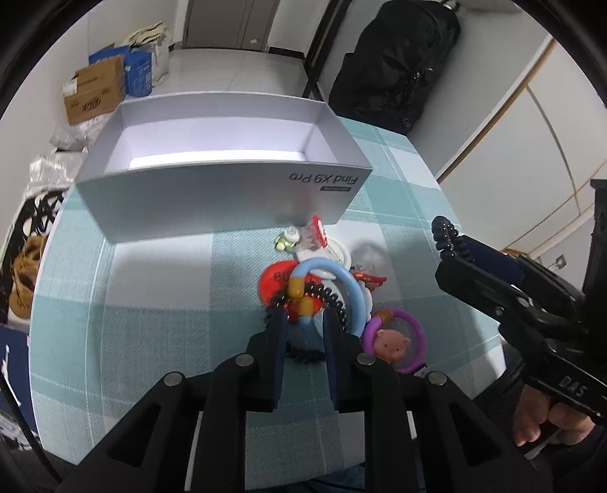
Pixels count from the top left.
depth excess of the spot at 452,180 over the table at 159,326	32 centimetres
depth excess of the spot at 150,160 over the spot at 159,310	5 centimetres
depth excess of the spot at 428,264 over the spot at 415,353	5 centimetres
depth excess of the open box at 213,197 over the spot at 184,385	6 centimetres
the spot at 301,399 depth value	12 centimetres
